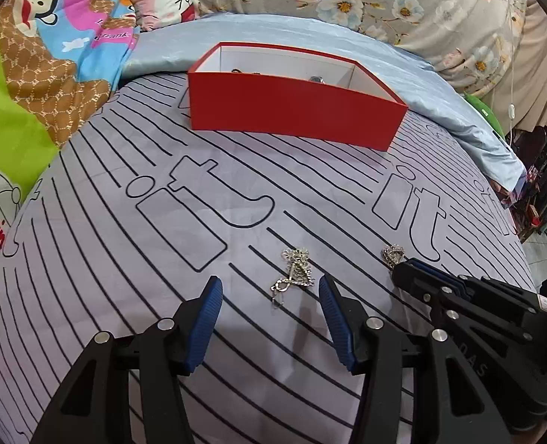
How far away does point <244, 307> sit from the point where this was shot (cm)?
12.5 cm
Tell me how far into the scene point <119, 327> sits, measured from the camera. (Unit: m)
0.103 m
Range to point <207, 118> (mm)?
206 mm
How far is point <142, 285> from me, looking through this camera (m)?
0.121 m
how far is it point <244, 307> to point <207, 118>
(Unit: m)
0.179 m
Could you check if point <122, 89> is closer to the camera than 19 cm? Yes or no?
no
